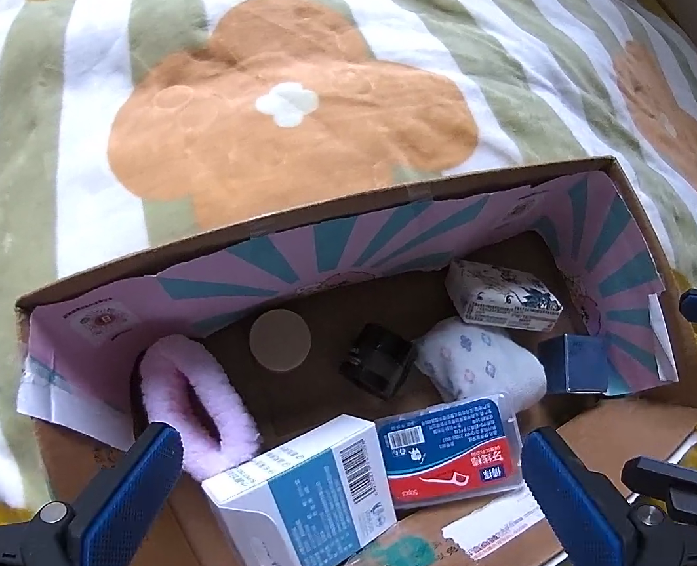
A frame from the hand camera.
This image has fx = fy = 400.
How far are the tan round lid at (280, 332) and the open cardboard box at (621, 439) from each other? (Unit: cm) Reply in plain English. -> Straight-line distance, the tan round lid at (280, 332) to the open cardboard box at (621, 439): 22 cm.
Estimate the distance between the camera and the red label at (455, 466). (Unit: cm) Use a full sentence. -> Measured from the camera, the red label at (455, 466) is 19 cm away.
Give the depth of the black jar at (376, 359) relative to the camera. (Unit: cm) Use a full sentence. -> In this image, the depth of the black jar at (376, 359) is roughly 23 cm.
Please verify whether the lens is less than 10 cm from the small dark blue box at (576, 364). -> No.
